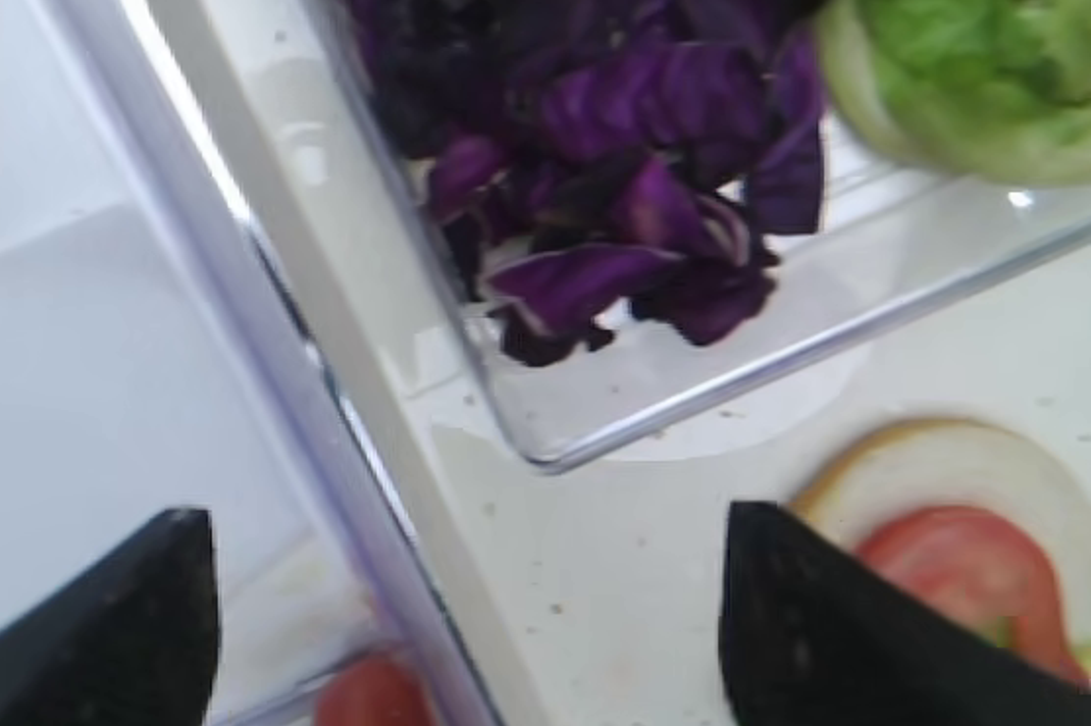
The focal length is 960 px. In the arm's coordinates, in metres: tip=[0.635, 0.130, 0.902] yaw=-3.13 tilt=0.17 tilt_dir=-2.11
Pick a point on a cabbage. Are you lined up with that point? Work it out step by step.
Cabbage: pixel (621, 124)
Spot straight below the gripper: (421, 361)
Gap right in the picture ≈ 0.040 m
Gap up in the picture ≈ 0.056 m
Picture right, in the arm's axes = (cos(yaw), sin(yaw)) = (cos(-3.13), sin(-3.13)) = (-1.000, -0.012)
Picture up, in the arm's axes = (-sin(yaw), cos(yaw)) = (0.012, -1.000)
Move = gap right * picture right + gap up * picture up = 0.040 * (-1.000, -0.012) + 0.056 * (0.012, -1.000) = (-0.039, -0.056) m
Target = tip + move = (0.635, 0.130) + (-0.039, -0.056) = (0.596, 0.074) m
Length of the move = sqrt((-0.039)^2 + (-0.056)^2) = 0.068 m
Lined up (within 0.02 m)? 0.068 >= 0.02, so no
